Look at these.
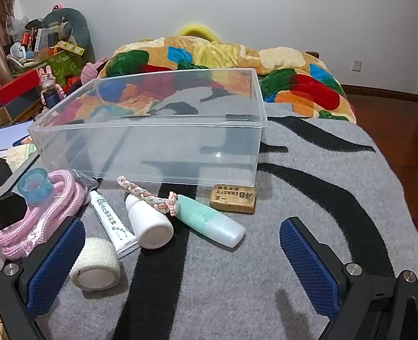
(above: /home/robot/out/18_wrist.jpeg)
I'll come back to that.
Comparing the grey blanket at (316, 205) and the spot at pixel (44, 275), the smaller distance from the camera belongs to the spot at pixel (44, 275).
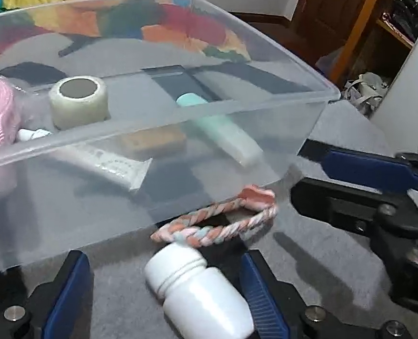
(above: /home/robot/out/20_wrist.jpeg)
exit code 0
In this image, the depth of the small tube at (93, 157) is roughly 0.09 m.
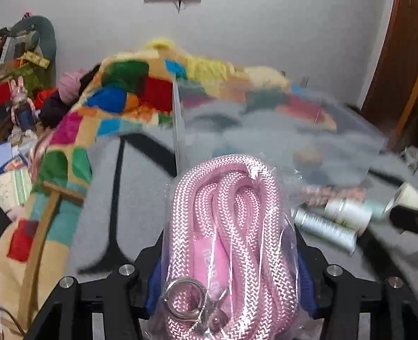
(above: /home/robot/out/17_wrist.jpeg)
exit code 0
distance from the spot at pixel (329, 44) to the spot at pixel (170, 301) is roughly 2.26 m
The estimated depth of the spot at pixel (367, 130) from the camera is 0.24 m.
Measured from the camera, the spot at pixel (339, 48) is 1.61 m away.
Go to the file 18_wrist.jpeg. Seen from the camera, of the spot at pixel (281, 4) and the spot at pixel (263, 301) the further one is the spot at pixel (281, 4).
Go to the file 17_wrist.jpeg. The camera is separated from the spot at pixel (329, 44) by 1.58 m.
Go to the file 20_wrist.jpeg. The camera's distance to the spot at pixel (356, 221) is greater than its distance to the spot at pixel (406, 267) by 0.03 m.
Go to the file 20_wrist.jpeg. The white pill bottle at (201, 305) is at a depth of 0.10 m.
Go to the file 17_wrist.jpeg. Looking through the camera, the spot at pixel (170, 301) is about 0.07 m away.
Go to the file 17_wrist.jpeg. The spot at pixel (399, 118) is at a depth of 1.47 m.
